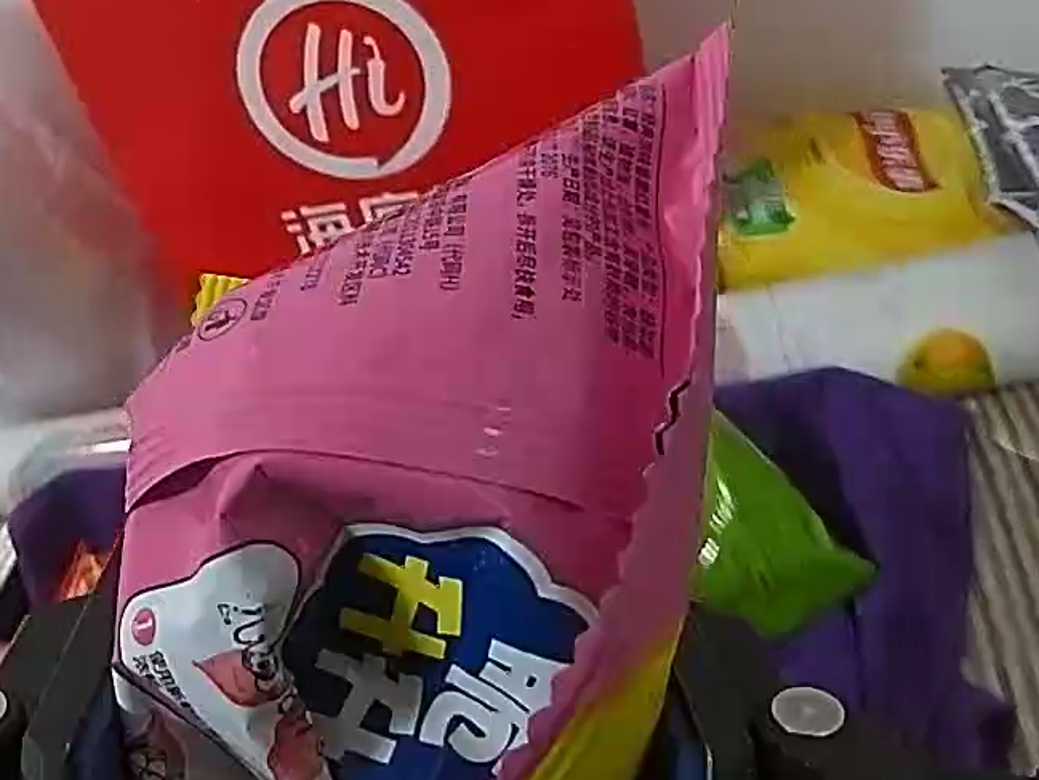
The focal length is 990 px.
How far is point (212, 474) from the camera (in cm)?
7.7
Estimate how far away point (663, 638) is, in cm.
7.4
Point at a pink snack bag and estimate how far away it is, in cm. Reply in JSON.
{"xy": [420, 463], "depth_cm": 7.3}
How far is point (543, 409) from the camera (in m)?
0.07
